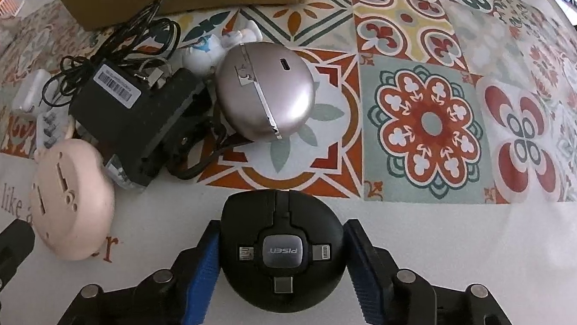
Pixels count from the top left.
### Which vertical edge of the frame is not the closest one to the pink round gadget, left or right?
right

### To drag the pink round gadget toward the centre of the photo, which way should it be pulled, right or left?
right

